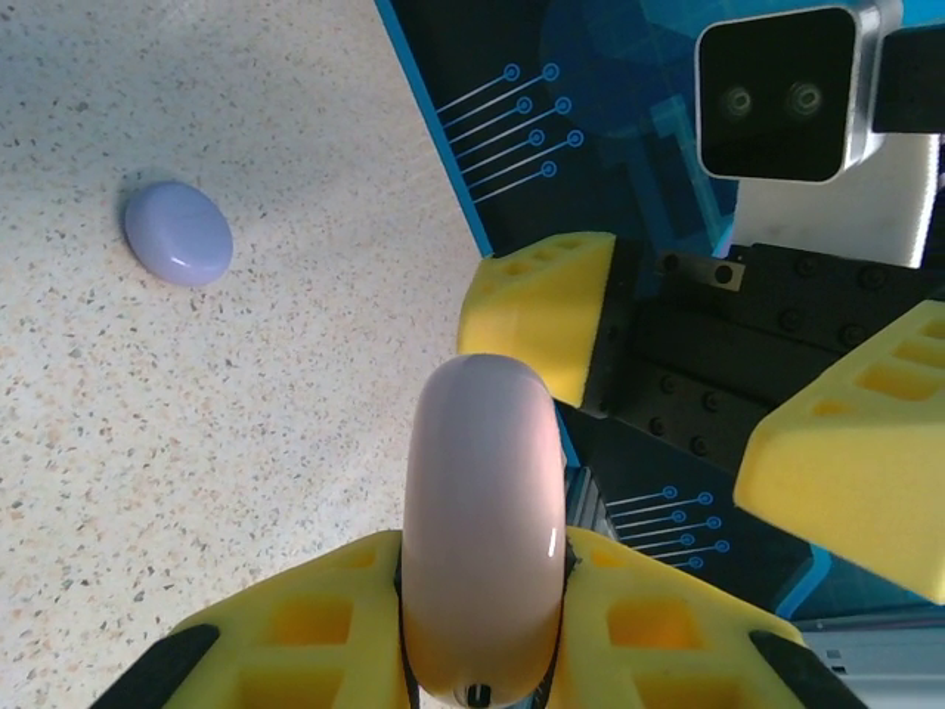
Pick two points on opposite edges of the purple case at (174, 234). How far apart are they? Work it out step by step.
Real size ~ 4.5 cm
Opposite edges: (140, 261), (215, 205)
Apparent size = sqrt((215 - 140)**2 + (261 - 205)**2) = 94 px
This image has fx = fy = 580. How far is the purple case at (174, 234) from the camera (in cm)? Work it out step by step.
Distance = focal length * real size / apparent size = 580 * 4.5 / 94 = 27.8 cm
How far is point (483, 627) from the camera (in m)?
0.066
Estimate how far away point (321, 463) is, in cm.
32.0
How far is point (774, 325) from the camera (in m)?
0.162
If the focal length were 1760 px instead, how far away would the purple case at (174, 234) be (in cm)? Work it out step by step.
Distance = focal length * real size / apparent size = 1760 * 4.5 / 94 = 84.3 cm
